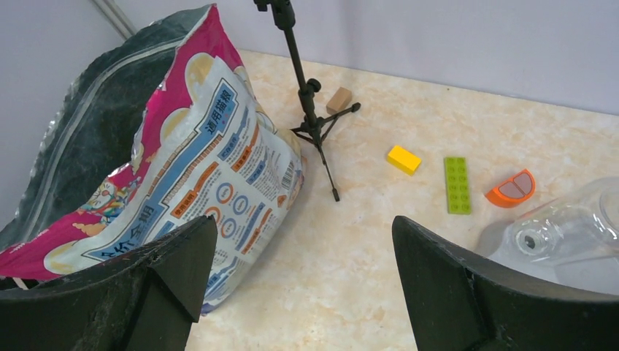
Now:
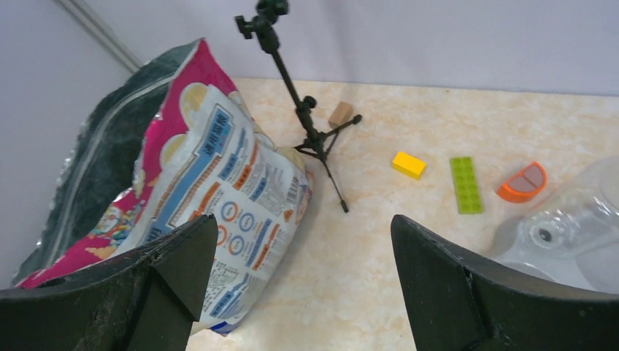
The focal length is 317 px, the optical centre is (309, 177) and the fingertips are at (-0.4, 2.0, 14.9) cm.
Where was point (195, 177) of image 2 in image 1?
[194, 155]
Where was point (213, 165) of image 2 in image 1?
[214, 144]
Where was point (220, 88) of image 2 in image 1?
[226, 61]
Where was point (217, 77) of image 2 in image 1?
[225, 49]
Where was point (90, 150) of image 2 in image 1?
[79, 114]
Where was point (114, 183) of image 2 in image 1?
[101, 152]
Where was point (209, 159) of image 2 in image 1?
[210, 137]
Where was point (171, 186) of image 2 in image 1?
[168, 162]
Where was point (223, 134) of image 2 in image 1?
[227, 111]
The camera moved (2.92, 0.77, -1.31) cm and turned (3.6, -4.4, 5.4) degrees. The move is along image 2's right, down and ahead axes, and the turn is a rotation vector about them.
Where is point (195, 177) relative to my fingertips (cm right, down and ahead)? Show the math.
In image 1: (194, 155)
Lens distortion: small
With the camera's turn undone = (194, 155) rotated by (-3.6, 4.4, -5.4) degrees = (220, 185)
Shift in x = 220 - 195 = 25 px
Pixels from centre = 220 - 309 = -89 px
Depth = (focal length * move right - pixels from centre * move ahead) / shift = (317 * 2.92 - (-89) * (-1.31)) / 25 = (925.64 - 116.59) / 25 = 809.05 / 25 = 32.4 cm
Right of the camera = (x - centre x) * depth / focal length = (195 - 309) * 32.4 / 317 = -11.7 cm
Down from the camera = (y - centre y) * depth / focal length = (177 - 177) * 32.4 / 317 = 0.0 cm
Offset = (right, down, depth) - fingertips = (-11.7, 0.0, 32.4) - (-0.4, 2.0, 14.9) = (-11.3, -2.0, 17.5) cm
Between the fingers? no
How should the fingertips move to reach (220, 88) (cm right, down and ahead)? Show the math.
In image 1: (226, 61)
Lens distortion: small
With the camera's turn undone = (226, 61) rotated by (-3.6, 4.4, -5.4) degrees = (244, 92)
Shift in x = 244 - 220 = 24 px
Pixels from centre = 244 - 309 = -65 px
Depth = (focal length * move right - pixels from centre * move ahead) / shift = (317 * 2.92 - (-65) * (-1.31)) / 24 = (925.64 - 85.15) / 24 = 840.49 / 24 = 35.0 cm
Right of the camera ≈ -10.0 cm
Down from the camera ≈ -9.9 cm
Offset = (right, down, depth) - fingertips = (-10.0, -9.9, 35.0) - (-0.4, 2.0, 14.9) = (-9.6, -11.9, 20.1) cm
Between the fingers? no
